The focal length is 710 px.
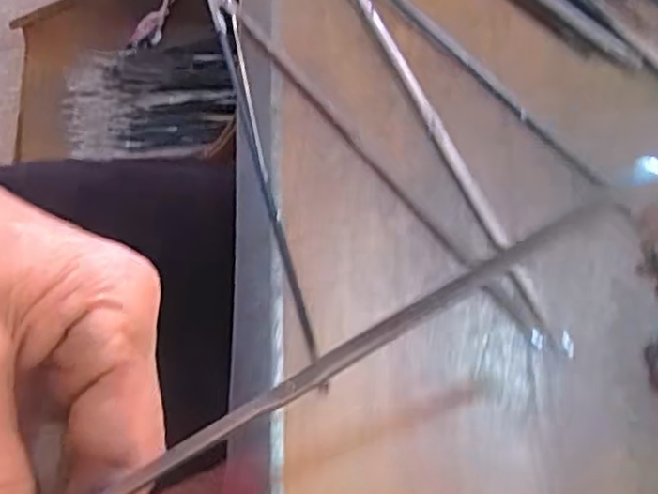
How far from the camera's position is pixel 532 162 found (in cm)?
25.9

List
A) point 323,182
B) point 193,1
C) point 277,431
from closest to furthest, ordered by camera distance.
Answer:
point 277,431 → point 323,182 → point 193,1

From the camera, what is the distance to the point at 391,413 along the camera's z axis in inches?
8.96

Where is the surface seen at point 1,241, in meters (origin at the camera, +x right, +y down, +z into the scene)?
(-0.077, -0.001, 0.168)

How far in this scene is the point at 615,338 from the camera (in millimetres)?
229

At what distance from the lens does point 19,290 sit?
166 millimetres

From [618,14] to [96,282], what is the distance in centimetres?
21.5

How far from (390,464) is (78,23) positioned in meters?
0.929

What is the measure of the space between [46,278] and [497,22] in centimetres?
19.6

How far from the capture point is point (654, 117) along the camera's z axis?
0.254 metres

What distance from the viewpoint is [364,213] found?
0.819 ft

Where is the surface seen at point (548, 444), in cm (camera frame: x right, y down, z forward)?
(6.8, 6.1, 22.2)

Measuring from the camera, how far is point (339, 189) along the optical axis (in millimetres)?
253

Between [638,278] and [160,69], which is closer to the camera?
[638,278]

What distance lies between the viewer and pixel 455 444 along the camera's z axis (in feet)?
0.735

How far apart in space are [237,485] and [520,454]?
88mm

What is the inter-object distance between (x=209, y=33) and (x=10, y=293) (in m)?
0.834

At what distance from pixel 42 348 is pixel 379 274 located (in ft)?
0.371

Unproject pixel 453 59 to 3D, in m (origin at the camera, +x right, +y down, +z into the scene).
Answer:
(0.048, -0.072, 0.266)

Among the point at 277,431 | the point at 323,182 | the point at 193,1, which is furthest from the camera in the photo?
the point at 193,1

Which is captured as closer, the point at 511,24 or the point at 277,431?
the point at 277,431

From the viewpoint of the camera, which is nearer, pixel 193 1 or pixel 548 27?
pixel 548 27

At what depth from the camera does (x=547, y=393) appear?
0.741 feet
